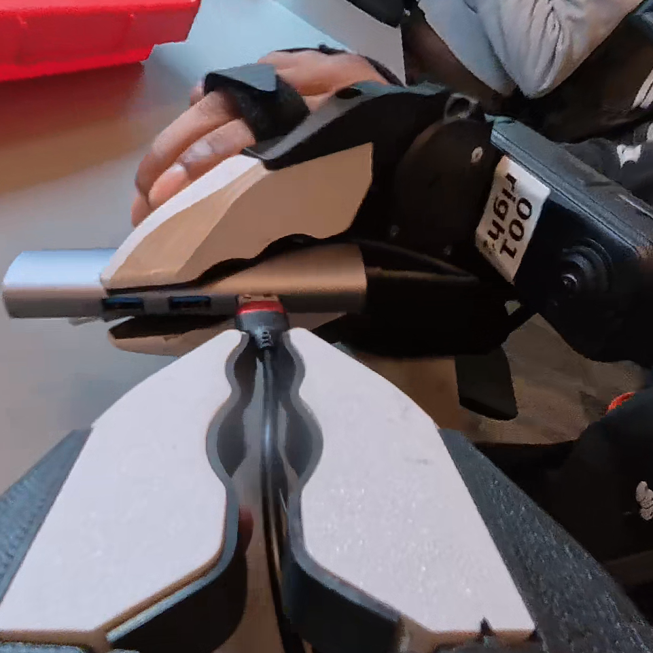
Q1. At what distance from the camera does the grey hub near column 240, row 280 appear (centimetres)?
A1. It's roughly 16 cm from the lens.

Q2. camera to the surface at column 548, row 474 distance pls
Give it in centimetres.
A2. The depth is 34 cm.

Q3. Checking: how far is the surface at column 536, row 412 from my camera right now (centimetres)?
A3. The depth is 173 cm.

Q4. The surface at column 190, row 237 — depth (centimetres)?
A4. 15 cm or so.

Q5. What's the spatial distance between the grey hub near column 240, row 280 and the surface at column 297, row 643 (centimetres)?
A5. Approximately 14 cm.

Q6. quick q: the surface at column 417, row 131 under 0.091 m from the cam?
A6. no

